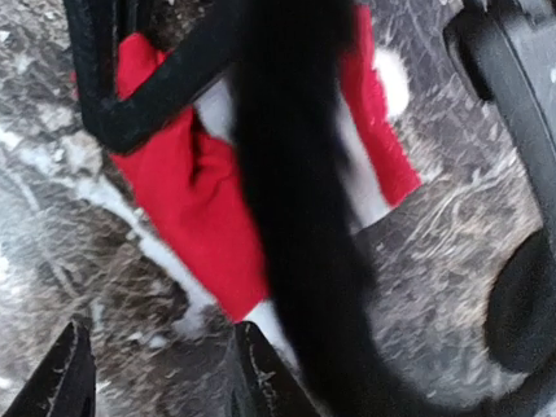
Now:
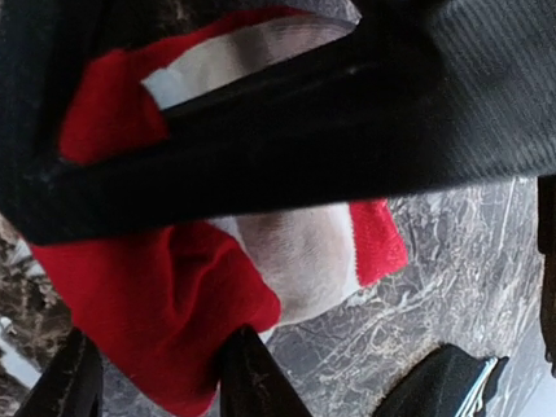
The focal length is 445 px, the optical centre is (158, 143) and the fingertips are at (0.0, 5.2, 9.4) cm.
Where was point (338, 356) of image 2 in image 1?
[424, 234]
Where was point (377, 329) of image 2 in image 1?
[457, 207]
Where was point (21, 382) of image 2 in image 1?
[156, 263]
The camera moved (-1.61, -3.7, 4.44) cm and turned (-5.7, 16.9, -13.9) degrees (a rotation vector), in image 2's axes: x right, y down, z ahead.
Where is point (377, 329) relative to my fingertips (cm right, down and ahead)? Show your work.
Match in image 1: (457, 207)
Lens distortion: large, but it mostly cancels out here
Without the rotation = (457, 207) rotated by (5.7, -16.9, 13.9) degrees = (277, 203)
Shift in y = 203 - 329 = -126 px
Pixels from centre = 203 - 143 = 60 px
Depth = (focal length * move down - pixels from centre * move ahead) / shift = (445 * (-3.7) - 60 * 4.44) / (-126) = (-1646.5 - 266.4) / (-126) = -1912.9 / (-126) = 15.2 cm
Right of the camera ≈ 8.8 cm
Down from the camera ≈ 7.4 cm
From the fingertips = (right, down, depth) - fingertips = (8.8, 7.4, 15.2) - (0.0, 5.2, 9.4) = (8.8, 2.2, 5.8) cm
Between the fingers? no
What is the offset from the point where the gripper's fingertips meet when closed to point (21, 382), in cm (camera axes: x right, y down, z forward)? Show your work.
Match in image 1: (156, 263)
Lens distortion: too large to triangulate
Depth ≈ 8.9 cm
Right of the camera ≈ -3.2 cm
Down from the camera ≈ 5.5 cm
From the fingertips = (right, down, depth) - fingertips = (-3.2, 5.5, 8.9) - (0.0, 5.2, 9.4) = (-3.2, 0.3, -0.5) cm
Between the fingers? maybe
